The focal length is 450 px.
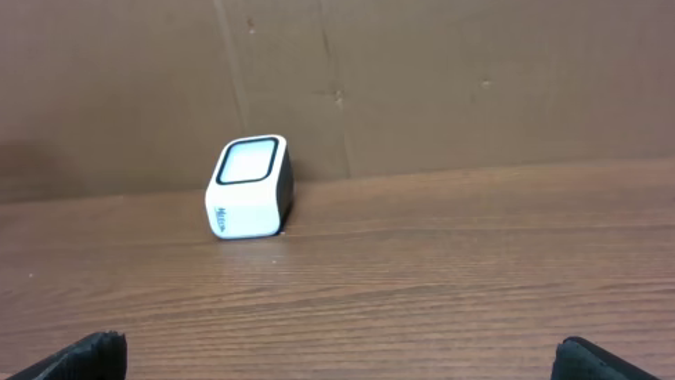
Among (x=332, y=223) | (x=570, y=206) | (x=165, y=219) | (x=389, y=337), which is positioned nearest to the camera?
(x=389, y=337)

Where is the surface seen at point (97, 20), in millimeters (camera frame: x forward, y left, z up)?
(647, 346, 245)

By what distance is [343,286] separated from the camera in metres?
0.419

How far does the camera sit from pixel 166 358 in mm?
374

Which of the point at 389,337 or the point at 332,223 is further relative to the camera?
the point at 332,223

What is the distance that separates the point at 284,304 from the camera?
0.411 metres

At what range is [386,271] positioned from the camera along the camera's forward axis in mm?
430

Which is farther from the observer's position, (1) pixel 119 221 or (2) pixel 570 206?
(1) pixel 119 221

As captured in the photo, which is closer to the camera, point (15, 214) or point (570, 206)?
point (570, 206)

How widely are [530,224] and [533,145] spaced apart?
0.523 ft

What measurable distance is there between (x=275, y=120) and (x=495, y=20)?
0.317 m

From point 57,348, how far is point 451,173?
48.5 cm

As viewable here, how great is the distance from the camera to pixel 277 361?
34.8 centimetres

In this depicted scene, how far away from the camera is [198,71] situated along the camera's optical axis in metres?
0.642

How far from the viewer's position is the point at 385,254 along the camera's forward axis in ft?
1.493

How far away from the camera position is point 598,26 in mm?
502

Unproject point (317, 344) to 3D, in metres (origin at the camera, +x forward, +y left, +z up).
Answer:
(0.357, 0.016, -0.124)

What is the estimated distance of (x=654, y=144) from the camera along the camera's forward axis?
540 millimetres

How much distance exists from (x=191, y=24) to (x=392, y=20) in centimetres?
27.5

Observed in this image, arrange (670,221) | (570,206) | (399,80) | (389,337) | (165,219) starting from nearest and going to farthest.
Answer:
(389,337) < (670,221) < (570,206) < (399,80) < (165,219)

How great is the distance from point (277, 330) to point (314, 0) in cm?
40.1

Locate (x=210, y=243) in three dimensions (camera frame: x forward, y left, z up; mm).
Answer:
(544, 153, -66)

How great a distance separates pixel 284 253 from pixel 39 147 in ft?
1.846
